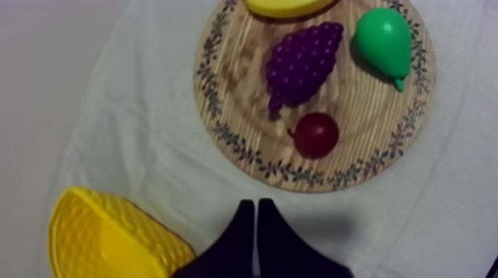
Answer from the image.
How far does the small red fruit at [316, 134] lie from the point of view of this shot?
12.4 inches, roughly.
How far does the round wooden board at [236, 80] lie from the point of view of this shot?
15.5 inches, roughly.
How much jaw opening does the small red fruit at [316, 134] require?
roughly 2.2 inches
